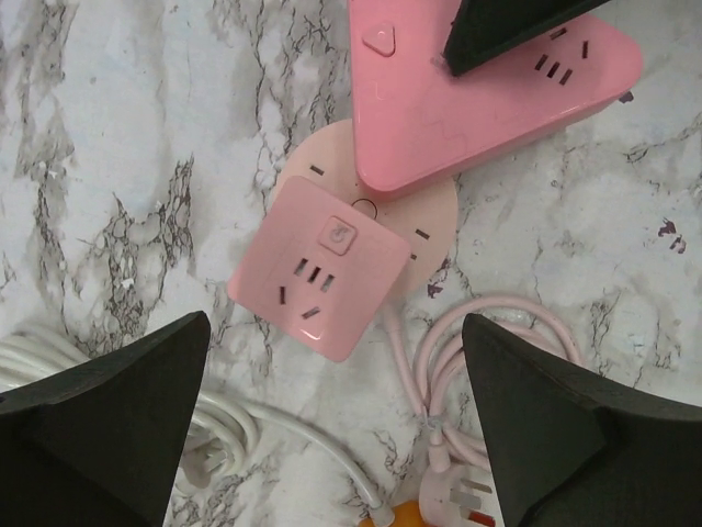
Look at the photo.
Operator: If the box drawn around the pink square socket cube at column 320, row 268 is expanded until it covers the pink power strip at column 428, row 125 too, which vertical edge of the box stays where it was, the right or left one?
Robot: Left
Operator: With a horizontal ruler's zero at the left edge of the photo, which has the larger reading, the pink square socket cube at column 320, row 268 or the pink power strip?
Robot: The pink power strip
